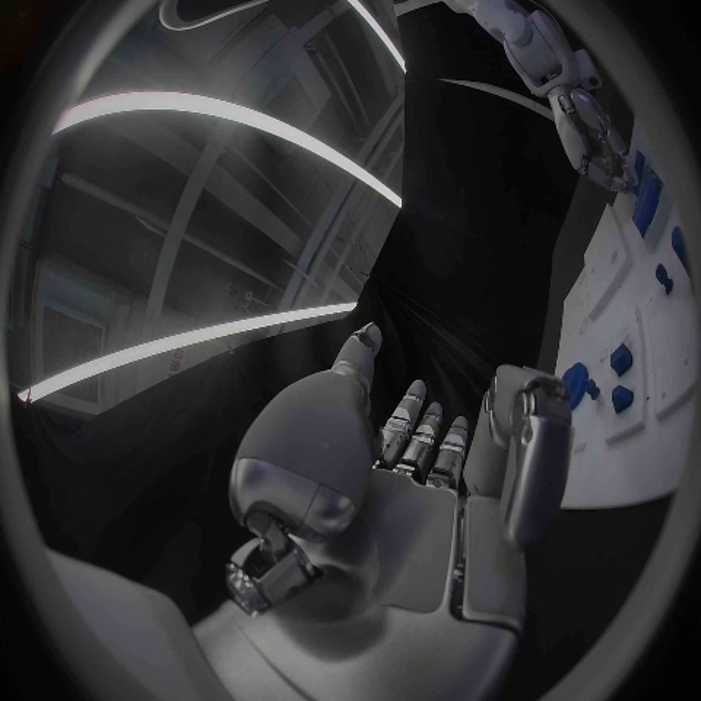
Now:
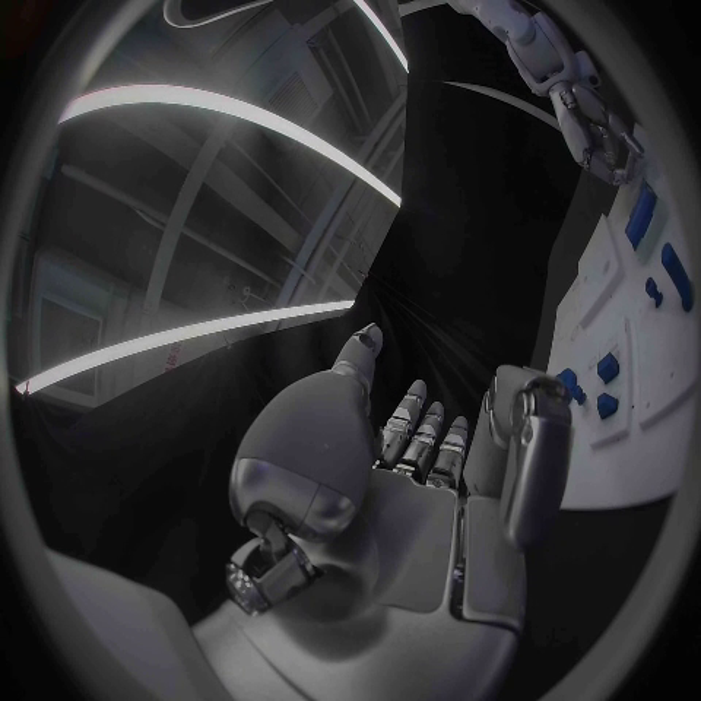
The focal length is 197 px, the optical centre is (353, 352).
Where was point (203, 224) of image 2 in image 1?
[204, 230]
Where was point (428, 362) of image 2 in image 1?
[432, 362]
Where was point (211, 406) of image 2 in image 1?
[213, 412]
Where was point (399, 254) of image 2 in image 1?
[401, 255]
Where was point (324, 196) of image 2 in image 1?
[325, 199]
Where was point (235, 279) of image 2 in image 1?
[237, 284]
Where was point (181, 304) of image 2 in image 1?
[184, 310]
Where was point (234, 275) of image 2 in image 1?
[236, 280]
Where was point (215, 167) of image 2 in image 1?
[215, 172]
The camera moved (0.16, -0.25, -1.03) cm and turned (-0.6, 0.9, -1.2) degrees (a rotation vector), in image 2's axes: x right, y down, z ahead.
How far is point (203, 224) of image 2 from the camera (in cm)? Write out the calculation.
Match in image 1: (204, 230)
Lens distortion: too large to triangulate
Estimated depth ≈ 147.6 cm
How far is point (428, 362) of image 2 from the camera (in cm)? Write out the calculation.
Match in image 1: (432, 362)
Lens distortion: small
Corrected for the turn = (432, 362) rotated by (0.6, -0.9, 1.2) degrees = (428, 361)
Shift in y = 361 − 362 = -1 px, too small to triangulate
Estimated depth ≈ 114.6 cm
